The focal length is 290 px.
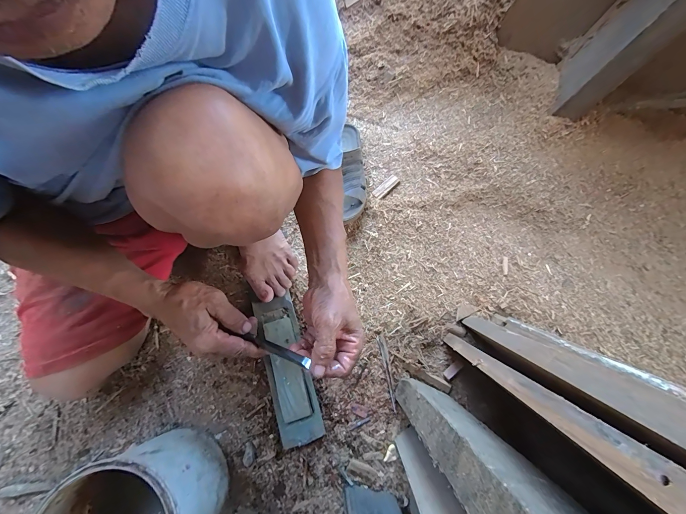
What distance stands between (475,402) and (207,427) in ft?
1.667

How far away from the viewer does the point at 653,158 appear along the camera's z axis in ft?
2.263

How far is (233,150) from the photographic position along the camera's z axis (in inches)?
8.13

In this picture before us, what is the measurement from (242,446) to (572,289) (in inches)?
29.74

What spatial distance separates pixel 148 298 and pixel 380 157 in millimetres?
586

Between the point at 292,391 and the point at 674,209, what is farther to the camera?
the point at 674,209

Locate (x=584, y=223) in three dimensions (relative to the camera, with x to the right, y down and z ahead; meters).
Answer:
(0.571, -0.079, 0.689)

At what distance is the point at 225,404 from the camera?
54.5 centimetres

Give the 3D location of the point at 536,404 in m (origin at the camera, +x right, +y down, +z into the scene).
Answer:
(0.169, 0.129, 0.255)

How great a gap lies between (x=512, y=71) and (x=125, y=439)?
3.812 ft

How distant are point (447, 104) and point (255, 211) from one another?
2.464 ft

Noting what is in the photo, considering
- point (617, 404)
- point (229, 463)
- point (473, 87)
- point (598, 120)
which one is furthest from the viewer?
point (473, 87)

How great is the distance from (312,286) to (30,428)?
616 mm

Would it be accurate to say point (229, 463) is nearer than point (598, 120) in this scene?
Yes

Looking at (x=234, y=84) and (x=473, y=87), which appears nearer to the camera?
(x=234, y=84)

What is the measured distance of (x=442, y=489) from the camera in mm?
374

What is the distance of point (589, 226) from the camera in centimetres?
68.7

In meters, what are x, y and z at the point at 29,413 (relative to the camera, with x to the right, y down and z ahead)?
(-0.576, 0.289, 0.536)

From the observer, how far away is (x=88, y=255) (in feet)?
1.131

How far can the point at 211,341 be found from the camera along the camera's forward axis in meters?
0.355

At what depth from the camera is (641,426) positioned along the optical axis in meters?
0.176

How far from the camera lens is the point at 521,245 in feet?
2.284

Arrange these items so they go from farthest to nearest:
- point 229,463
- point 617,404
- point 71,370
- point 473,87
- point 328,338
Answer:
point 473,87, point 229,463, point 71,370, point 328,338, point 617,404
